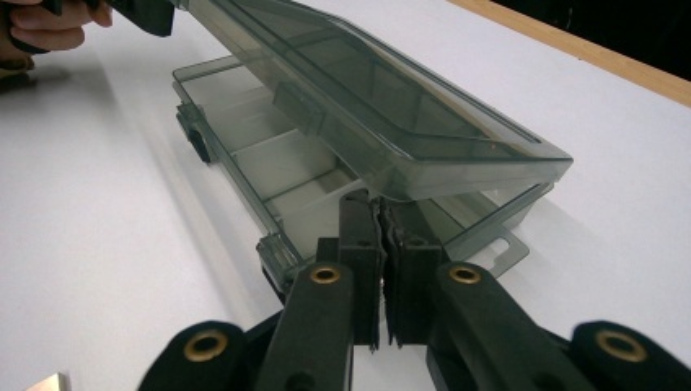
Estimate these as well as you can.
Compute the depth of the point at (398,285) in camera coordinates. 75 mm
The point at (603,39) and the point at (489,74): which is further from the camera? the point at (603,39)
What's the length of the vector from the point at (145,279) to the point at (264,188)? 74 mm
Where along the depth axis is the point at (264,188), counting from the camera? 199 mm
